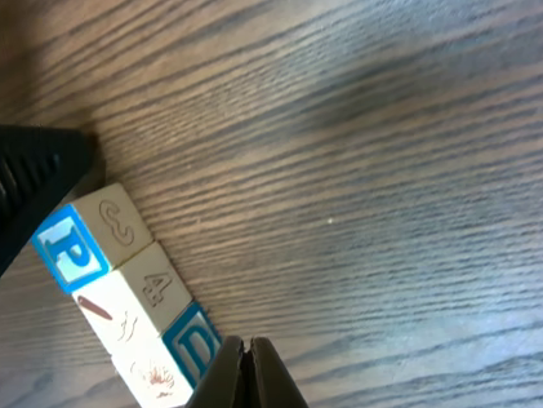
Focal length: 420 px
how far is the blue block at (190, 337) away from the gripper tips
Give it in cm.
8.2cm
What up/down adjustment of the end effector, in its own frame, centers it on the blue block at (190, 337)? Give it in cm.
down: 4.9cm
